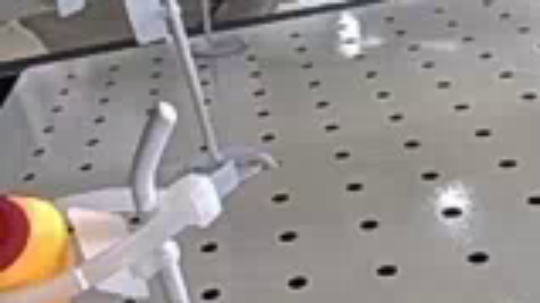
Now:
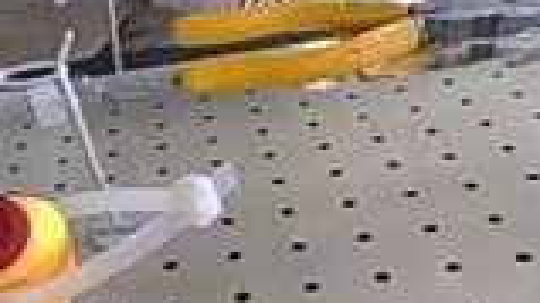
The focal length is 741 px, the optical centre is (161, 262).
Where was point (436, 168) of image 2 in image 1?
out of view
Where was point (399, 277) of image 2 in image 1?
out of view
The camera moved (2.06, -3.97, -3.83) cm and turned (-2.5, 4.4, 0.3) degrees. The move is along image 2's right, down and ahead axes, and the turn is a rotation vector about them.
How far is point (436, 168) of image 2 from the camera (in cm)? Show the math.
In image 1: out of view, so can't triangulate
Depth by eye ≈ 36.4 cm
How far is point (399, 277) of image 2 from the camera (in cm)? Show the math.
In image 1: out of view, so can't triangulate
Depth by eye ≈ 30.3 cm
